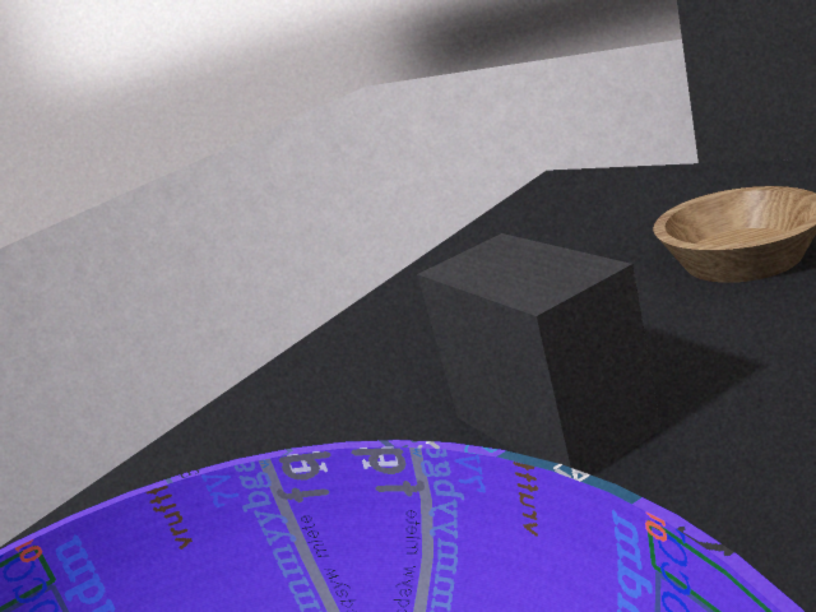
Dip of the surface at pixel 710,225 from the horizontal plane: 61 degrees
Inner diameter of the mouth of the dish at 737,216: 2.3 inches
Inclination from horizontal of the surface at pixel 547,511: 86 degrees
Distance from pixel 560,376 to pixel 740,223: 7.1 inches
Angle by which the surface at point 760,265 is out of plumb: 29 degrees
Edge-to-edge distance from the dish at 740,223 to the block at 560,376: 3.1 inches
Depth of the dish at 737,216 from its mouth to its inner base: 0.6 inches
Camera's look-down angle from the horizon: 23 degrees
